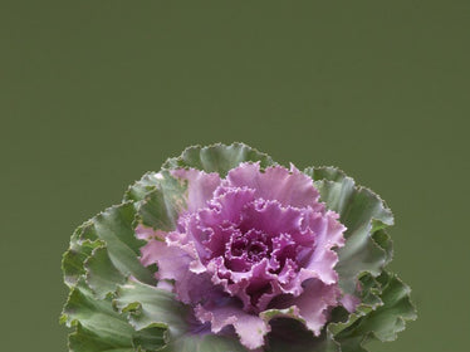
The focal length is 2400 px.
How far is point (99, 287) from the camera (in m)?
0.89
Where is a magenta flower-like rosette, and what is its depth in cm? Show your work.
Position in the image: (235, 294)
Edge pixels: (67, 307), (401, 284)
Span in pixels = sqrt((401 - 67)^2 + (307 - 284)^2) = 335 px
Physical span ≈ 12.3 cm
Distance from the camera = focal length * physical span / span in pixels = 2400 * 12.3 / 335 = 88.1 cm
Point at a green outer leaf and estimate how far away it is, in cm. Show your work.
Position in the image: (356, 223)
Edge pixels: (336, 167), (372, 274)
Span in pixels = sqrt((372 - 336)^2 + (274 - 167)^2) = 113 px
Physical span ≈ 4.3 cm
Distance from the camera = focal length * physical span / span in pixels = 2400 * 4.3 / 113 = 91.3 cm
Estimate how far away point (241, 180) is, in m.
0.89
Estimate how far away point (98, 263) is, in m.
0.89
